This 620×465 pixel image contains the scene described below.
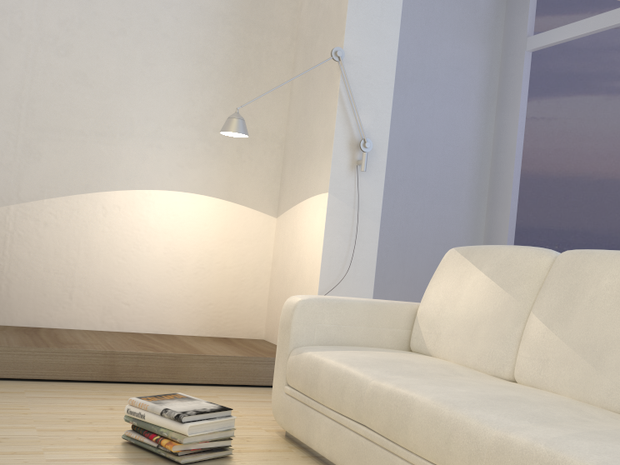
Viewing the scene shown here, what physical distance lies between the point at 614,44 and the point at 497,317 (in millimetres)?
8000

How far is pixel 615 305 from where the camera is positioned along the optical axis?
2.31m

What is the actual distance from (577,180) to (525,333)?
7.59m

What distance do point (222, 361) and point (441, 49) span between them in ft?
13.1

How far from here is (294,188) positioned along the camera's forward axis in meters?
4.53

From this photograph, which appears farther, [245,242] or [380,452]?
[245,242]

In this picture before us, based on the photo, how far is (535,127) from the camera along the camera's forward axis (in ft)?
32.5

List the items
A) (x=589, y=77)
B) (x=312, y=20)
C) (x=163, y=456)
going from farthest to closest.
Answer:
(x=589, y=77)
(x=312, y=20)
(x=163, y=456)

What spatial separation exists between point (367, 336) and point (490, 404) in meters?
1.11

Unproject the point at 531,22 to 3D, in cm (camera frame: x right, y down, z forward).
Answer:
(198, -189, 668)

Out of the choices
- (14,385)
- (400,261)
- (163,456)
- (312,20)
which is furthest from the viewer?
(400,261)

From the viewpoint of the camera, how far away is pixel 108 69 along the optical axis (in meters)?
4.27

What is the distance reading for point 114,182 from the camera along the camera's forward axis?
430 centimetres

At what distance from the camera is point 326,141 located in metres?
4.20

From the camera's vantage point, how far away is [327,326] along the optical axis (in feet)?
10.0

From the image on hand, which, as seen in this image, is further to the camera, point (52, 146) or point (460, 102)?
point (460, 102)

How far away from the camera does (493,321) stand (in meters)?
2.75

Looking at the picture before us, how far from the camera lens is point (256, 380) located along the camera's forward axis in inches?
155

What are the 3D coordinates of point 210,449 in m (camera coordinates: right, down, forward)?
(-0.35, 0.76, 2.57)

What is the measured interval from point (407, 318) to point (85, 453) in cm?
145

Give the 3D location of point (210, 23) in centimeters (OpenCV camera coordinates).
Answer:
(-62, -129, 453)

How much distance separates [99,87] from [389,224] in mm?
3039

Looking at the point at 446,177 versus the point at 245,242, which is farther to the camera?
the point at 446,177
